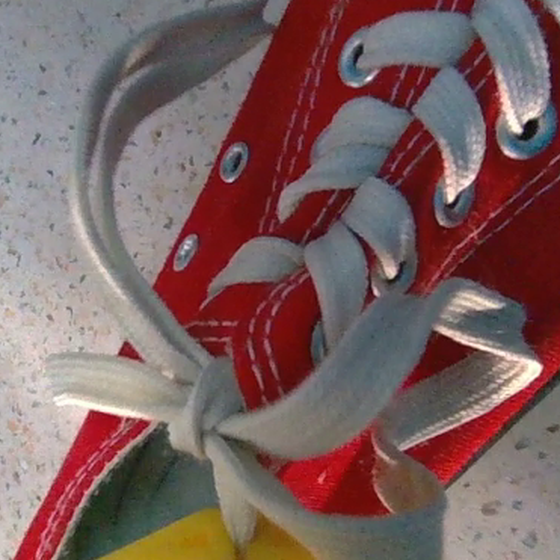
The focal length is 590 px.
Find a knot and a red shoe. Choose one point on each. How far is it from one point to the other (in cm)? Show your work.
Knot: at (213, 397), depth ≈ 7.7 cm
Red shoe: at (468, 142), depth ≈ 8.4 cm
Offset across the image ≈ 5.1 cm
Depth offset = 8.4 − 7.7 = 0.7 cm
Distance = √(offset across the image² + depth offset²) = √(5.1² + 0.7²) = 5.1 cm
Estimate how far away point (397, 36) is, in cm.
9.0
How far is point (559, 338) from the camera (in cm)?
9.4
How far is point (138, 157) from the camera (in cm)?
17.1
